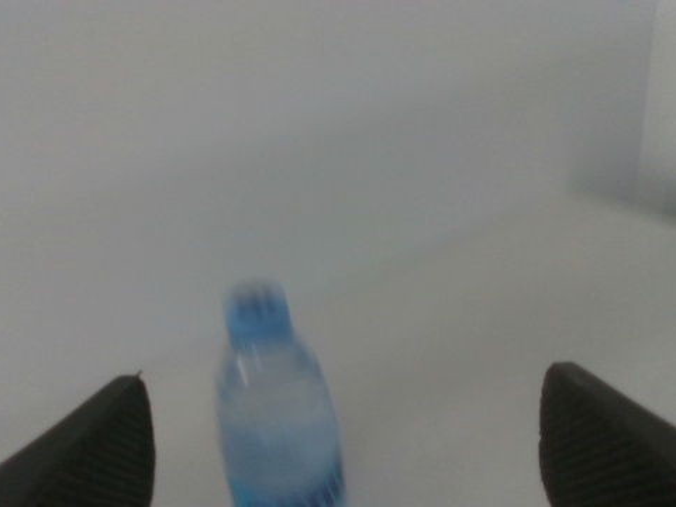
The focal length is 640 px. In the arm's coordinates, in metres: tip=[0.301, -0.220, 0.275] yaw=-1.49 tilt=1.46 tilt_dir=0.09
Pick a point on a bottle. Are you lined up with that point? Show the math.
Bottle: at (278, 431)
Going straight down, the gripper lands: below the image
Gap right in the image ≈ -0.040 m
Gap up in the image ≈ 0.155 m
Image right, in the arm's axes = (cos(yaw), sin(yaw)) = (cos(-1.49), sin(-1.49)) = (0.081, -0.997)
Image up, in the arm's axes = (-sin(yaw), cos(yaw)) = (0.997, 0.081)
Move = gap right * image right + gap up * image up = -0.040 * (0.081, -0.997) + 0.155 * (0.997, 0.081) = (0.151, 0.052) m
Target = tip + move = (0.301, -0.220) + (0.151, 0.052) = (0.452, -0.168) m
Length of the move = sqrt(0.151^2 + 0.052^2) = 0.160 m
Lined up (within 0.02 m)? 0.160 >= 0.02, so no
